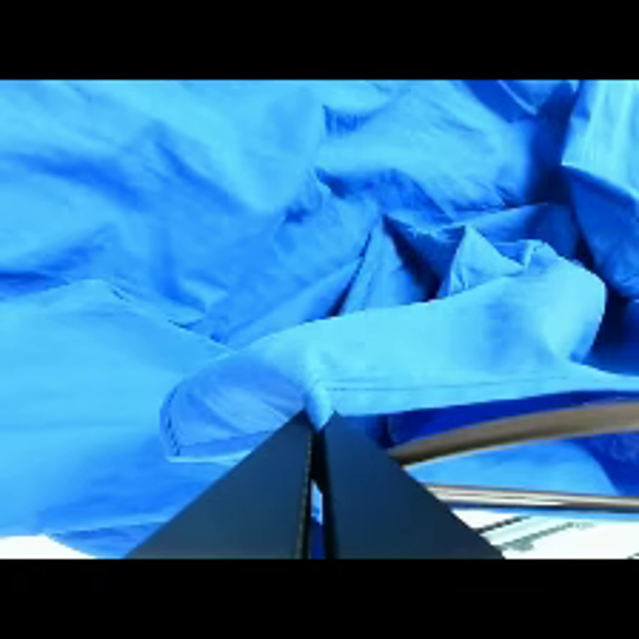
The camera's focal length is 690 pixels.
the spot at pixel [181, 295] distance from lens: 35.1 cm
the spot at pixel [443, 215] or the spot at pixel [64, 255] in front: the spot at pixel [64, 255]
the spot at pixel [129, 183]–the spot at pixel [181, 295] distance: 6.0 cm
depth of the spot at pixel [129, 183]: 33.0 cm
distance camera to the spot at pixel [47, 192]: 31.2 cm
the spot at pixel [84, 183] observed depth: 32.0 cm
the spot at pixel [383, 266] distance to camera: 41.2 cm
